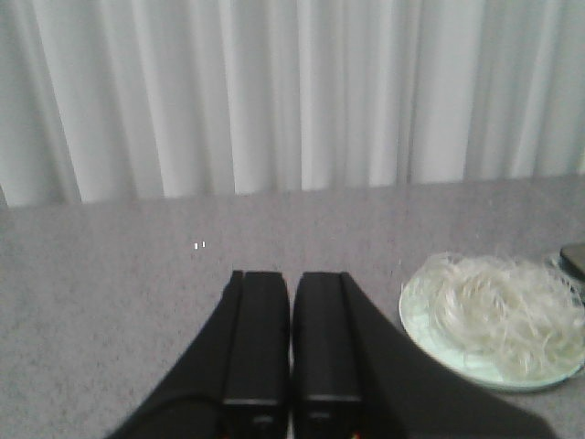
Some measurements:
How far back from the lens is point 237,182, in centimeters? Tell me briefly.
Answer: From the lens, point 237,182 is about 84.2 centimeters away.
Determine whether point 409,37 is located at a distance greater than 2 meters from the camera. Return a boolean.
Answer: false
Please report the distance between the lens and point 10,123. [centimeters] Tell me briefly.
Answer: The distance from the camera to point 10,123 is 77.8 centimeters.
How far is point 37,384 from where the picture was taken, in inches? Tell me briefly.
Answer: In this image, the depth of point 37,384 is roughly 18.1 inches.
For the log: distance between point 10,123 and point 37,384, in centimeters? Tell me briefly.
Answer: A string stretched from point 10,123 to point 37,384 would measure 50.4 centimeters.
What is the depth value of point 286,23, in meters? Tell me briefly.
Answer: The camera sees point 286,23 at a depth of 0.724 meters.
